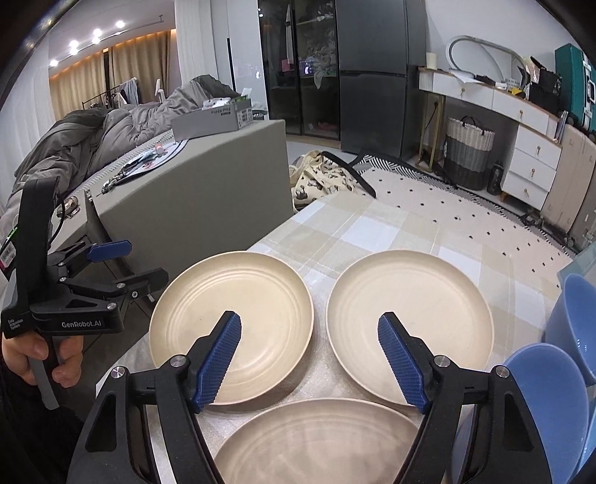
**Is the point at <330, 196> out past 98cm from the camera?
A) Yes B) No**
B

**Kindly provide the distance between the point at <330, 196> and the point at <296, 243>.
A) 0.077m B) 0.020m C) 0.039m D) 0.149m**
D

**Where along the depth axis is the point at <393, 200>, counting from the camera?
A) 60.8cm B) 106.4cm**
B

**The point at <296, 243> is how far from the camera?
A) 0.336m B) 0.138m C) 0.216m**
A

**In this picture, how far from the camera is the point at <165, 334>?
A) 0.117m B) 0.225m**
B

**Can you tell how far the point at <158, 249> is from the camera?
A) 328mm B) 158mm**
A

